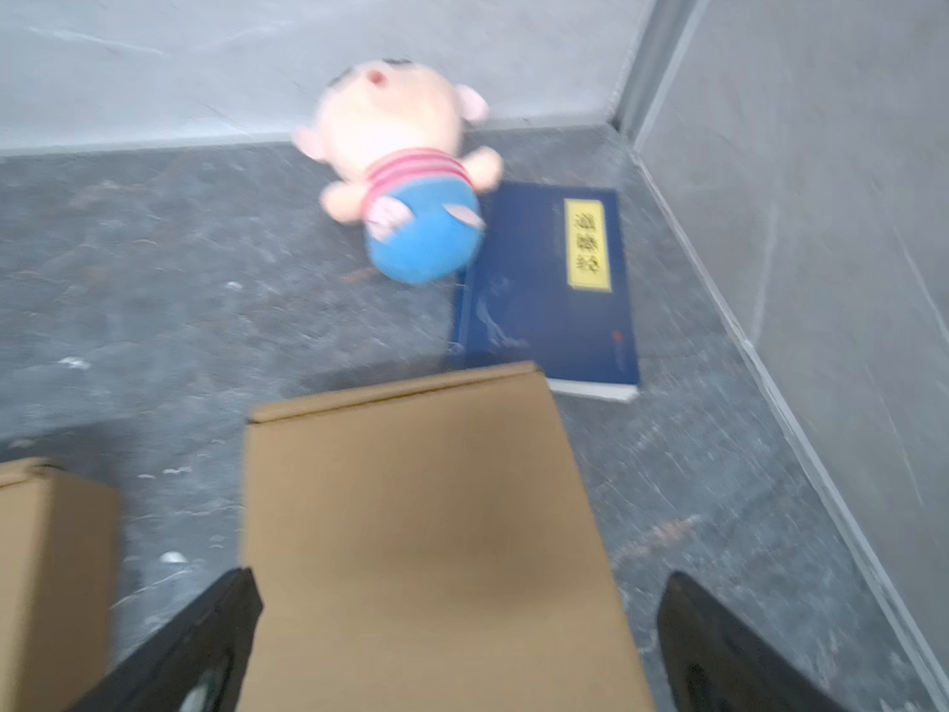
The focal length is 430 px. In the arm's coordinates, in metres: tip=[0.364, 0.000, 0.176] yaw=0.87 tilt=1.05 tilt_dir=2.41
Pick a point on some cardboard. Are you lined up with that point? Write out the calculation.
Cardboard: pixel (422, 545)
Spot straight below the gripper: (438, 619)
Gap right in the image: about -0.008 m
Gap up in the image: about 0.027 m
Image right, in the arm's axes = (cos(yaw), sin(yaw)) = (cos(0.87), sin(0.87)) = (0.645, 0.764)
Image up, in the arm's axes = (-sin(yaw), cos(yaw)) = (-0.764, 0.645)
Move = gap right * image right + gap up * image up = -0.008 * (0.645, 0.764) + 0.027 * (-0.764, 0.645) = (-0.026, 0.011) m
New position = tip + move = (0.364, 0.000) + (-0.026, 0.011) = (0.338, 0.011) m
Length of the move = sqrt((-0.026)^2 + 0.011^2) = 0.028 m
Lined up (within 0.02 m)? 0.028 >= 0.02, so no
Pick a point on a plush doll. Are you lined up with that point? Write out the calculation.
Plush doll: pixel (384, 134)
Spot straight below the gripper: (438, 619)
Gap right in the image: about -0.043 m
Gap up in the image: about 0.273 m
Image right, in the arm's axes = (cos(yaw), sin(yaw)) = (cos(0.87), sin(0.87)) = (0.645, 0.764)
Image up, in the arm's axes = (-sin(yaw), cos(yaw)) = (-0.764, 0.645)
Move = gap right * image right + gap up * image up = -0.043 * (0.645, 0.764) + 0.273 * (-0.764, 0.645) = (-0.236, 0.143) m
New position = tip + move = (0.364, 0.000) + (-0.236, 0.143) = (0.128, 0.143) m
Length of the move = sqrt((-0.236)^2 + 0.143^2) = 0.276 m
Lined up (within 0.02 m)? 0.276 >= 0.02, so no
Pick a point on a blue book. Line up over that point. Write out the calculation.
Blue book: pixel (541, 305)
Spot straight below the gripper: (438, 619)
Gap right in the image: about 0.073 m
Gap up in the image: about 0.186 m
Image right, in the arm's axes = (cos(yaw), sin(yaw)) = (cos(0.87), sin(0.87)) = (0.645, 0.764)
Image up, in the arm's axes = (-sin(yaw), cos(yaw)) = (-0.764, 0.645)
Move = gap right * image right + gap up * image up = 0.073 * (0.645, 0.764) + 0.186 * (-0.764, 0.645) = (-0.095, 0.176) m
New position = tip + move = (0.364, 0.000) + (-0.095, 0.176) = (0.269, 0.176) m
Length of the move = sqrt((-0.095)^2 + 0.176^2) = 0.200 m
Lined up already (within 0.02 m)? 0.200 >= 0.02, so no
